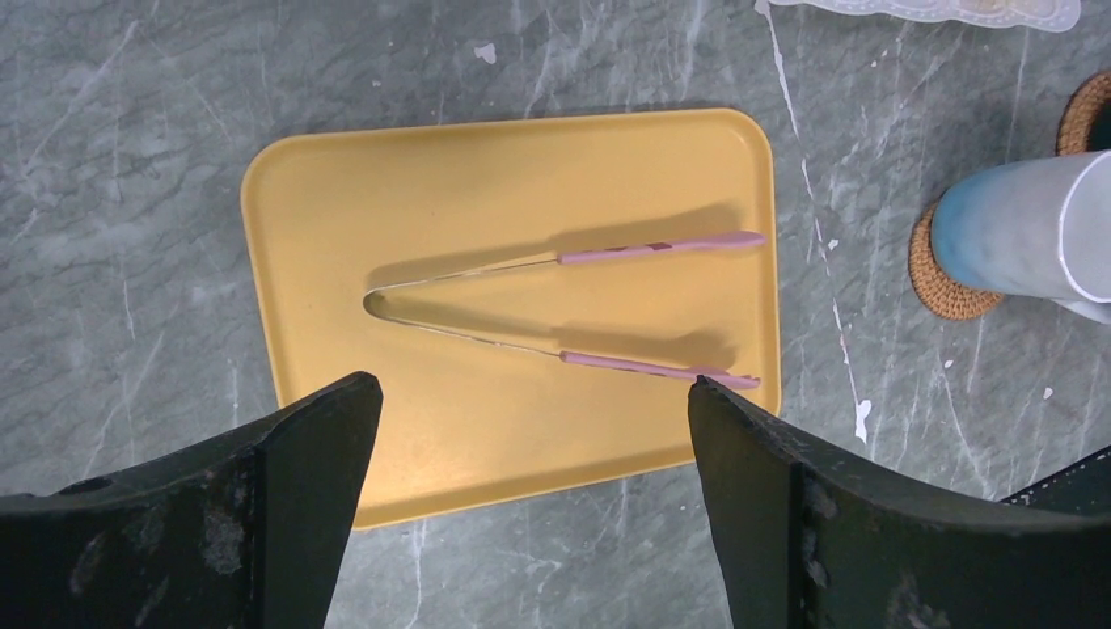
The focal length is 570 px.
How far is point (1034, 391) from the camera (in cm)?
45.0
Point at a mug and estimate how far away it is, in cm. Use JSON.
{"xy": [1019, 232], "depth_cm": 32.9}
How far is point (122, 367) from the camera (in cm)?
29.8
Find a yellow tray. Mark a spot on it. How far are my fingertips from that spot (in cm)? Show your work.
Where the fingertips would meet: pixel (530, 384), depth ~ 14.9 cm
Yellow tray: pixel (398, 203), depth ~ 31.7 cm
Forward = object depth - fingertip depth = 31.7 - 14.9 = 16.8 cm
Right of the fingertips ~ -8.1 cm
Down from the fingertips ~ -8.1 cm
Total distance = sqrt(forward**2 + right**2 + down**2) = sqrt(16.8**2 + (-8.1)**2 + (-8.1)**2) = 20.3 cm
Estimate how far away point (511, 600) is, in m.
0.371
